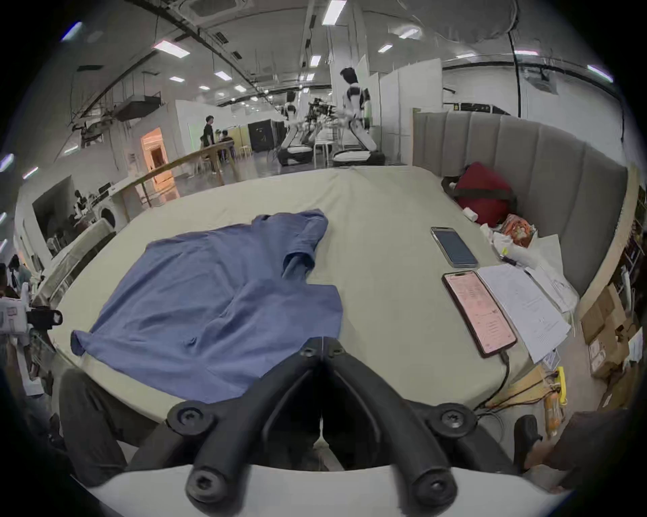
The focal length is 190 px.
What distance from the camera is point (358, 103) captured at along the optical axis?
1.76 m

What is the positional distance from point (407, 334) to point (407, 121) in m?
3.31

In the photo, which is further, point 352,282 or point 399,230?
point 399,230

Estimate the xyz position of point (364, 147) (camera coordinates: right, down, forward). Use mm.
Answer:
(551, -1509, 2281)

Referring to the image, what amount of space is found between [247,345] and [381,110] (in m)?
4.22

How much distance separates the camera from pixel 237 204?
0.68m

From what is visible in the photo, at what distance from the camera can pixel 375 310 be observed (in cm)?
26.7

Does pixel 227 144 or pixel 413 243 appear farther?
pixel 227 144

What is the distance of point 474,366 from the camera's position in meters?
0.17

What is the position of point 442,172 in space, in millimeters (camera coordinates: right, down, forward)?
(559, -407, 733)

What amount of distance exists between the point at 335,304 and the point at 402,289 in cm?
11.2

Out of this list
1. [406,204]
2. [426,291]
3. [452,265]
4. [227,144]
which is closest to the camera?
[426,291]

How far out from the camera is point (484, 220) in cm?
41.5

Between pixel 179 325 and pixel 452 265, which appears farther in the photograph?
pixel 452 265

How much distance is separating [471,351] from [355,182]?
28.22 inches

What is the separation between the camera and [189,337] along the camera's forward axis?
9.24 inches

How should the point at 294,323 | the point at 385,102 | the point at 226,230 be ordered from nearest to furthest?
the point at 294,323 < the point at 226,230 < the point at 385,102

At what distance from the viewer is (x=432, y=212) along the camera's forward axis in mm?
498

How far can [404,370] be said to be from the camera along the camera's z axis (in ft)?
0.63

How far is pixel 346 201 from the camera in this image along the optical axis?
0.59 metres

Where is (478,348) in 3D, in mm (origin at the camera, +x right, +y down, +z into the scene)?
(214, 124, 189)

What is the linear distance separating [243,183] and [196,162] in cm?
649.6

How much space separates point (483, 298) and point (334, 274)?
0.876 ft
